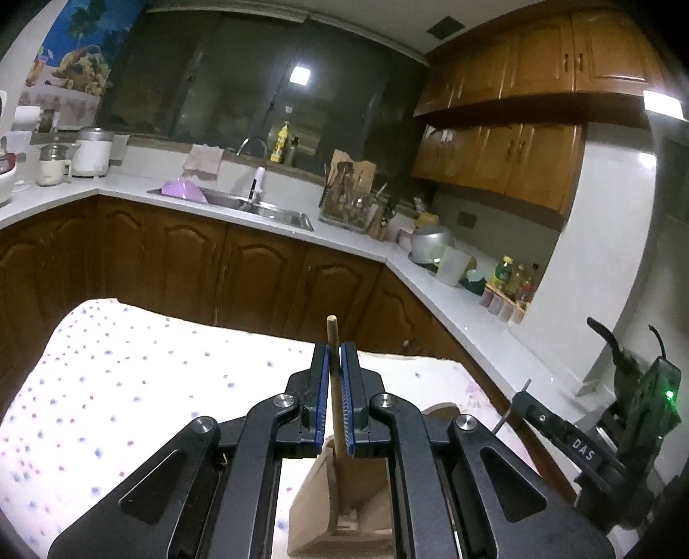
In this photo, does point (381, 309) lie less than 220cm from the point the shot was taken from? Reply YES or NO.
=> YES
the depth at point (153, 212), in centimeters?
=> 92.0cm
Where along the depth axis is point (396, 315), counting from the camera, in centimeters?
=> 101.3cm
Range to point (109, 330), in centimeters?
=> 30.1cm
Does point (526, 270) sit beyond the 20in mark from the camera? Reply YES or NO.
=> YES
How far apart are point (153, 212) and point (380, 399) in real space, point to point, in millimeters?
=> 1193mm
